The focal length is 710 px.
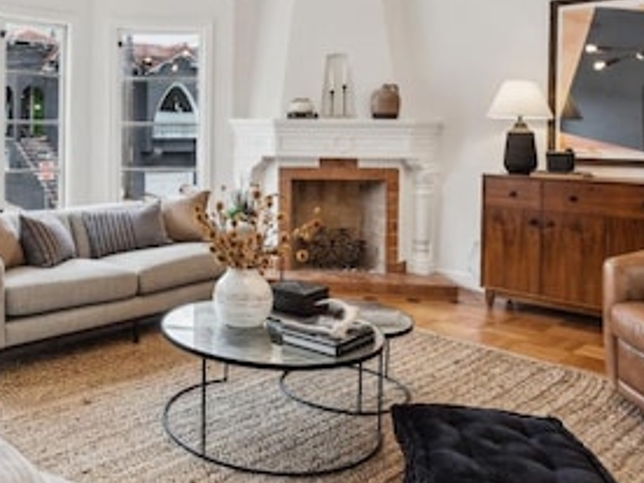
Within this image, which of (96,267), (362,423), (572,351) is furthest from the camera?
(572,351)

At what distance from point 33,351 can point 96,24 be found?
3.00 metres

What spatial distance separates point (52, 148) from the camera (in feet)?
18.0

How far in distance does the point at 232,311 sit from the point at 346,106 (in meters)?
3.25

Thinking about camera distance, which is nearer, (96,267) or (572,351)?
(96,267)

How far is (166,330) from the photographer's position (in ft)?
9.85

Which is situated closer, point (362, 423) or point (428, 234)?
point (362, 423)

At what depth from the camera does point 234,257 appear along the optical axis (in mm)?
3031

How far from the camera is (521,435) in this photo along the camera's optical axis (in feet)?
8.79

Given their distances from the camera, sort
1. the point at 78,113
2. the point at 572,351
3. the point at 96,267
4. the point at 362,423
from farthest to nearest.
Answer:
the point at 78,113 > the point at 572,351 > the point at 96,267 > the point at 362,423

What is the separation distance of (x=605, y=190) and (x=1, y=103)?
4.22 metres

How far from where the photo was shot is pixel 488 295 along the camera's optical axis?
5.55 meters

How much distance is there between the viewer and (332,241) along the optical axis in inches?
242

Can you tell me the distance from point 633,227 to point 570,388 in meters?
1.38

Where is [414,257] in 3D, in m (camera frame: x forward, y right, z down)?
(6.09, 0.68, 0.10)

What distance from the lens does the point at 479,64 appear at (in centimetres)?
581

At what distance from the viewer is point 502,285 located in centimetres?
541

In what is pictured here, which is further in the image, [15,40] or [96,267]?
[15,40]

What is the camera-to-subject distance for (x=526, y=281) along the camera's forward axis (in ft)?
17.4

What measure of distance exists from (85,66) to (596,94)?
3792 millimetres

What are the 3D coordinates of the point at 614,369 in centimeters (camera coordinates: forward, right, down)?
(383, 129, 56)

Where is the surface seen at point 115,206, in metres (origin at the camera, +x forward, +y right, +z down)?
(4.55, -1.36, -0.22)

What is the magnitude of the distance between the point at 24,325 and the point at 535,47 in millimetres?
4114
